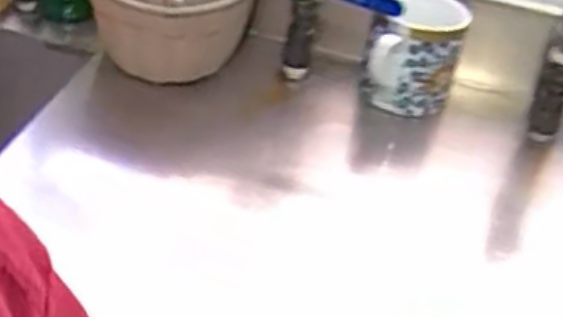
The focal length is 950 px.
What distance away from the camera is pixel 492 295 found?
835mm

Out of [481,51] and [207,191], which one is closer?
[207,191]

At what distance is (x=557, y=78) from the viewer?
902 millimetres

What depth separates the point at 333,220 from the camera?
0.841 meters

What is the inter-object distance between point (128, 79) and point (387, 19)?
25.5 centimetres

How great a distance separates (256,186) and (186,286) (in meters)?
0.135

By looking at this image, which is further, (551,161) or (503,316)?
(551,161)

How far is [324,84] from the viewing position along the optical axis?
97.5cm

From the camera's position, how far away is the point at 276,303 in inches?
35.30

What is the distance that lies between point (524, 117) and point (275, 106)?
25.7 centimetres

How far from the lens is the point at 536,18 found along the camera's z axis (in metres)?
0.924

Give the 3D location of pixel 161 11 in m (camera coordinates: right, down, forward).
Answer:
(-0.109, -0.133, 0.856)

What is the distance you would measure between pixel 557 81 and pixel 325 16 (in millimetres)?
222

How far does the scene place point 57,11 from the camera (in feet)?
3.310

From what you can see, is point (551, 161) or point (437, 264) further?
point (551, 161)

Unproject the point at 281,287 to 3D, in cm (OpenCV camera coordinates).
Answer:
(-0.1, 11.9, 88.8)

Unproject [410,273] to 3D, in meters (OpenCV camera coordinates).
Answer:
(0.109, 0.098, 0.840)

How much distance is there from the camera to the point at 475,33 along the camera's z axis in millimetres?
975

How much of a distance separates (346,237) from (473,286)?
113mm

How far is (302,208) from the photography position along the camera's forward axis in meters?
0.842

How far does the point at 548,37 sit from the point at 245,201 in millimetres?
335
